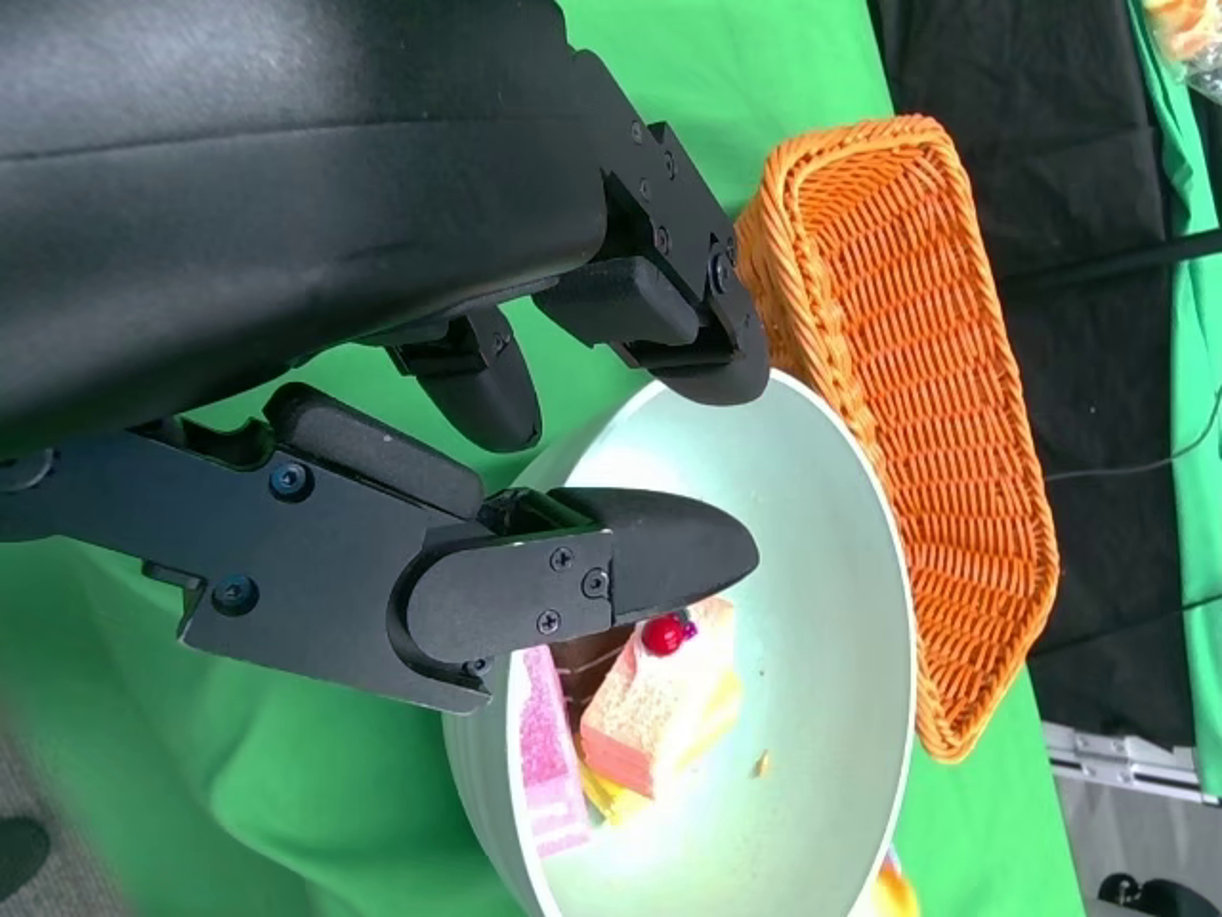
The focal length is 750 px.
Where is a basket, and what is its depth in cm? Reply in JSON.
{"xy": [917, 344], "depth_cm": 45.3}
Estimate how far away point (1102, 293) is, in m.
0.838
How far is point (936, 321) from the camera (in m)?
0.444
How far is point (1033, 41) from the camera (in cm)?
79.6
